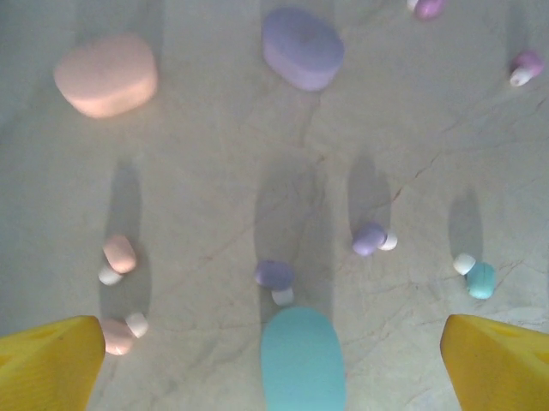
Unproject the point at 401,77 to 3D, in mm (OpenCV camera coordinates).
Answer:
(98, -95, 247)

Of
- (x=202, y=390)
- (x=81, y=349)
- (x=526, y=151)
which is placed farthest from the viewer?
(x=526, y=151)

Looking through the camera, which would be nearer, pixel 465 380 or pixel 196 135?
pixel 465 380

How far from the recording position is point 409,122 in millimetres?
236

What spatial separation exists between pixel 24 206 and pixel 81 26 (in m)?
0.135

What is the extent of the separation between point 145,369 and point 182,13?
24.1 cm

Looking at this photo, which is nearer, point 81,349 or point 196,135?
point 81,349

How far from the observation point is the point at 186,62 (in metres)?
0.236

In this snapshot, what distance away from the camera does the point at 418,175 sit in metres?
0.225

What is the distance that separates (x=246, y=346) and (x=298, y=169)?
111 mm

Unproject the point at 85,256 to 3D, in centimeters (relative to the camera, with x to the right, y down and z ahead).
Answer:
(-10.6, 2.9, 19.3)

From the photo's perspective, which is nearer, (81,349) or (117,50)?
(81,349)

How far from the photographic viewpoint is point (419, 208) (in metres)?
0.218

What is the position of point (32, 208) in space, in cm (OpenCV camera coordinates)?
(-14.1, 0.1, 19.8)

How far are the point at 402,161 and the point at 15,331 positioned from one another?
25.2cm

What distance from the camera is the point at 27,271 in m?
0.188

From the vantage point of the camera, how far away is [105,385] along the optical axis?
6.89 inches

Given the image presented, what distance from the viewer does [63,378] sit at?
0.077 m

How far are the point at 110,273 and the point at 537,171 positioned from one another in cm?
28.6

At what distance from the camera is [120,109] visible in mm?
213

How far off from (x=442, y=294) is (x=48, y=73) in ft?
0.961

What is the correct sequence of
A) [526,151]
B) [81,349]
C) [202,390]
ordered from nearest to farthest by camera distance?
[81,349]
[202,390]
[526,151]

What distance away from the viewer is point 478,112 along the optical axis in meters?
0.244
